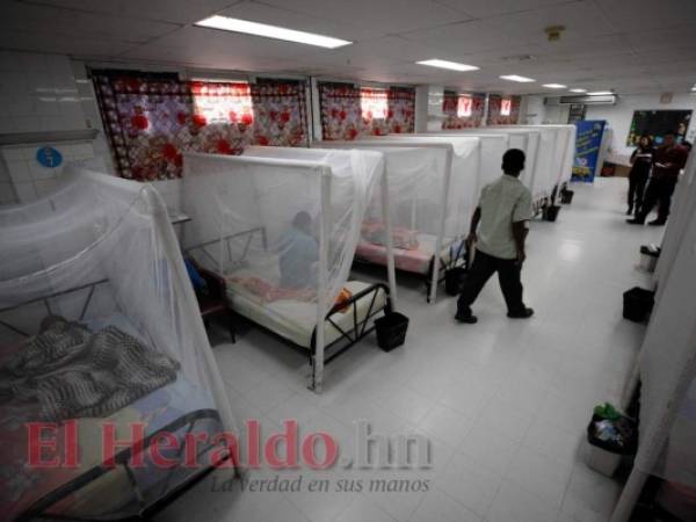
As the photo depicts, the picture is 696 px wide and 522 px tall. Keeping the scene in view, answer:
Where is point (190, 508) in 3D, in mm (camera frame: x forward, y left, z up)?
(1910, 851, -1341)

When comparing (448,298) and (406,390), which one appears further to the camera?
(448,298)

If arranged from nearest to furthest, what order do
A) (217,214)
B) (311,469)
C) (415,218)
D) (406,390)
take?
(311,469) → (406,390) → (217,214) → (415,218)

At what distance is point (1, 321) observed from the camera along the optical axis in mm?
2461

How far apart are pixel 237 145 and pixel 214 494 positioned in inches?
147

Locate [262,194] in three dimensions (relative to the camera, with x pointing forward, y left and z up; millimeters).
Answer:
(3074, 743, 581)

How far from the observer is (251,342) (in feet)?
10.9

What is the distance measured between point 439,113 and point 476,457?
6804 mm

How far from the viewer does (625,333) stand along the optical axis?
3.29m

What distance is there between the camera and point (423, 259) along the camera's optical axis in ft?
12.6

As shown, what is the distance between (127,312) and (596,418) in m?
3.26

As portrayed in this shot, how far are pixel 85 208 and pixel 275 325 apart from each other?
1495 millimetres

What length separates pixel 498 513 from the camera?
6.06ft

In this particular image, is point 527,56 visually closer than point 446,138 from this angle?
Yes

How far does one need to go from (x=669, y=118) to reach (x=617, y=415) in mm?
12075

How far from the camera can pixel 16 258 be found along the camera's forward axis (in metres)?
2.28

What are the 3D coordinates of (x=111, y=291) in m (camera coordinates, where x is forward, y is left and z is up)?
(2.82, 1.88, -0.25)

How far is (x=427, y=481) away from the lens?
6.66ft

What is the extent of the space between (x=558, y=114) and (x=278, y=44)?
12.3 metres

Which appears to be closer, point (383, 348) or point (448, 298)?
point (383, 348)

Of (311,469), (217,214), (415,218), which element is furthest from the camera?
(415,218)

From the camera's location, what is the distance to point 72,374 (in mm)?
2020

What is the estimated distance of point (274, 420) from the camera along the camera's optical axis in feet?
8.03
